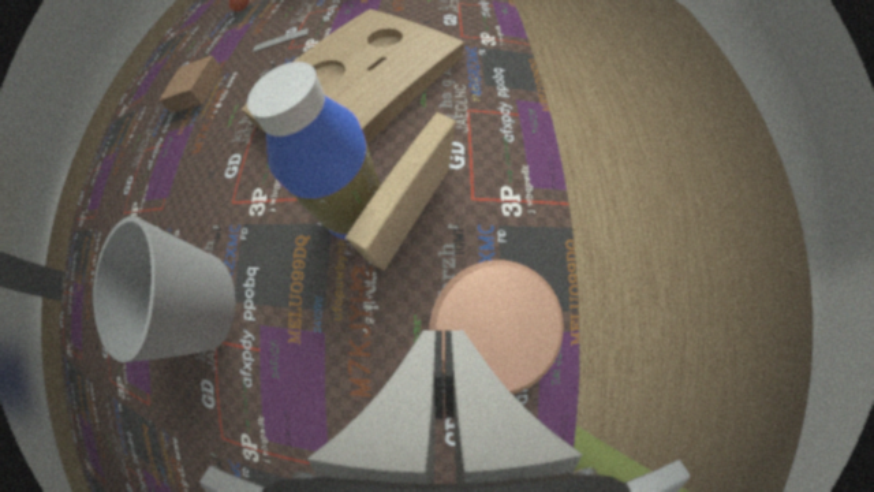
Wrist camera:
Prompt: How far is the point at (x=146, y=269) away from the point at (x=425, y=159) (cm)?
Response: 24.8 centimetres

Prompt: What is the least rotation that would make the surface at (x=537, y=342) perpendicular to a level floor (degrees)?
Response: 90 deg

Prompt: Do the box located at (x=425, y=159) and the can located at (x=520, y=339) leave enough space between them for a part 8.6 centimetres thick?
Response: no

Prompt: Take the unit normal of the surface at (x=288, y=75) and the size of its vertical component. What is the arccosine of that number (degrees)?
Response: 0 deg

